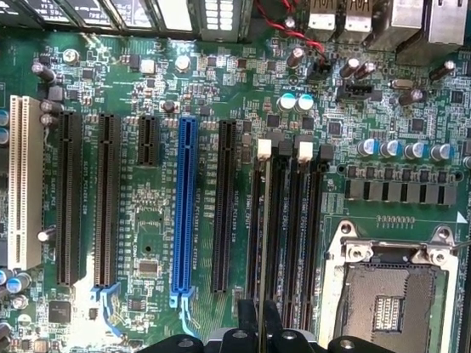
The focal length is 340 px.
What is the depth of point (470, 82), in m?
0.18
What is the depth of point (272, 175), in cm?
17.9
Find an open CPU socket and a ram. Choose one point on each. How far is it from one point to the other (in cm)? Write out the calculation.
Open CPU socket: pixel (390, 301), depth ≈ 18.7 cm
Ram: pixel (260, 254), depth ≈ 18.4 cm
Difference in the image plane ≈ 7.8 cm
Depth difference = 18.7 - 18.4 = 0.3 cm
Distance = √(difference in the image plane² + depth difference²) = √(7.8² + 0.3²) = 7.8 cm
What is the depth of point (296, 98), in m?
0.18
